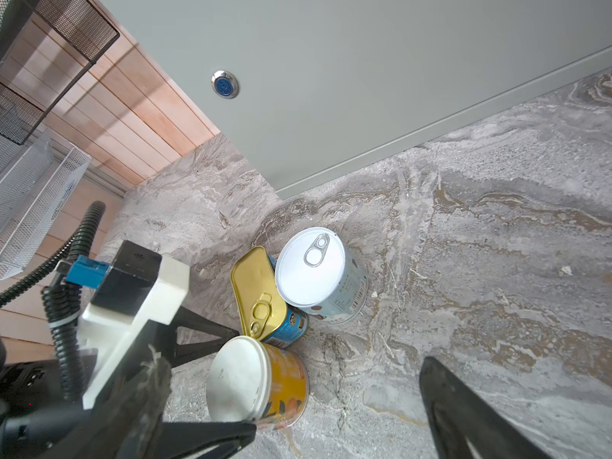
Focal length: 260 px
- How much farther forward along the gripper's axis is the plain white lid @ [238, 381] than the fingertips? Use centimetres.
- 7.0 cm
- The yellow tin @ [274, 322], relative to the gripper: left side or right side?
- Left
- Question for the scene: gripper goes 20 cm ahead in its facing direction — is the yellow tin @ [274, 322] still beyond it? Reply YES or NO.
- NO
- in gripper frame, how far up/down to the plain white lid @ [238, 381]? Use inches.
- 4.4 in down
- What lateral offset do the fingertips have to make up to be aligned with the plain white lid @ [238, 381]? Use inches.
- 1.7 in to the left
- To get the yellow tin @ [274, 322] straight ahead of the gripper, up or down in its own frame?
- Down
